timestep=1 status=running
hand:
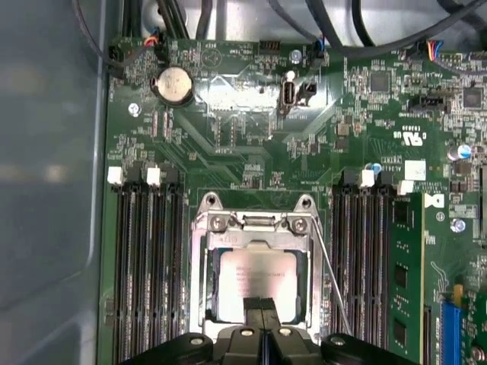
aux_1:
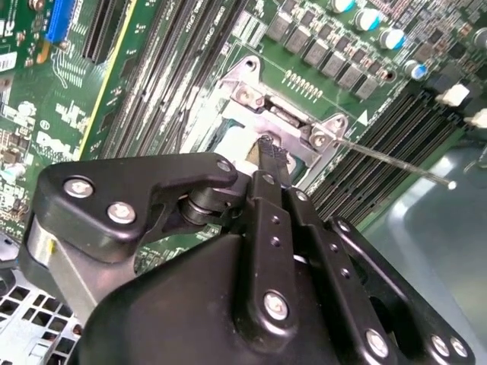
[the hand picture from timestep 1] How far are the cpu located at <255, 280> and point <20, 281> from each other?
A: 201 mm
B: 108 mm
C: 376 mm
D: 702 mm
B: 108 mm

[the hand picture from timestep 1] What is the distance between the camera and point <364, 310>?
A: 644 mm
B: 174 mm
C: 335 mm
B: 174 mm

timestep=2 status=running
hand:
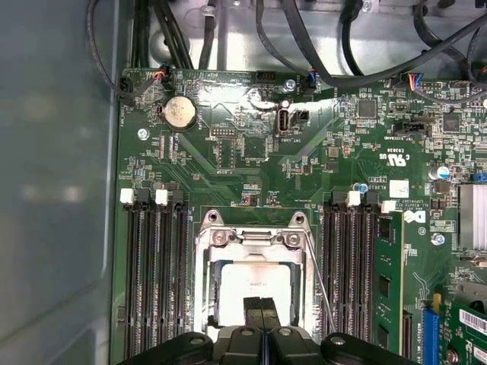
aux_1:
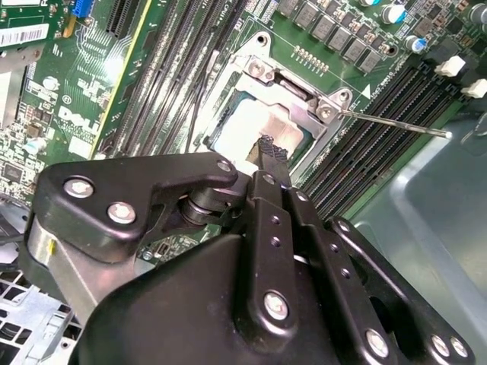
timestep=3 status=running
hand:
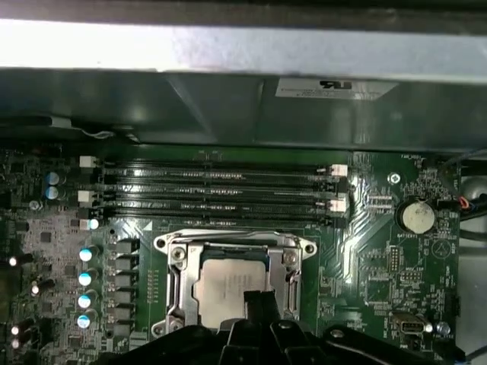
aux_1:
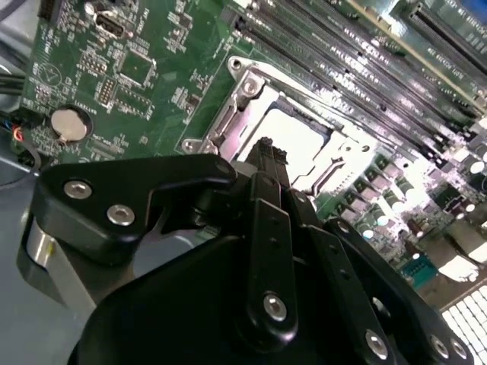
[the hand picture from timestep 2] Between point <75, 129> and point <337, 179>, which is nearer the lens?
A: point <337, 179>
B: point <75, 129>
B: point <75, 129>

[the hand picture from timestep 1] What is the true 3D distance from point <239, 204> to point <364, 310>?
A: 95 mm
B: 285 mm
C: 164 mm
A: 95 mm

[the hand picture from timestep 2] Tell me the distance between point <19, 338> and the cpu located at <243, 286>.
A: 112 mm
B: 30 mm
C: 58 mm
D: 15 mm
A: 112 mm

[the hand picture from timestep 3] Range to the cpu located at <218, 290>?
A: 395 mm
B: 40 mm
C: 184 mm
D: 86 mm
C: 184 mm

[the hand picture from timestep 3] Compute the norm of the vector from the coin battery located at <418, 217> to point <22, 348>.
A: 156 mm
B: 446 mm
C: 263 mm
C: 263 mm

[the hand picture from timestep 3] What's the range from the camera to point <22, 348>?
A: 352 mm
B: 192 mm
B: 192 mm

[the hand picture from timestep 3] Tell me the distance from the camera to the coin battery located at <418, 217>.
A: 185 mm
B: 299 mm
A: 185 mm

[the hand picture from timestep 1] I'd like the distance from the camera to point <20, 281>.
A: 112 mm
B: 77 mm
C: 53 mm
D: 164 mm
A: 112 mm

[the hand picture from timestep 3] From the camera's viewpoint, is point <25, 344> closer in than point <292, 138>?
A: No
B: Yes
A: No

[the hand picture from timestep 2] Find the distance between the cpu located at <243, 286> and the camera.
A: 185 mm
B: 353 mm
A: 185 mm

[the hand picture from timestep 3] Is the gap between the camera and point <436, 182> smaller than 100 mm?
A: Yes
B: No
B: No

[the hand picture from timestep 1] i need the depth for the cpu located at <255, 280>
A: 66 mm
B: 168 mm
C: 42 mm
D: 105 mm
B: 168 mm

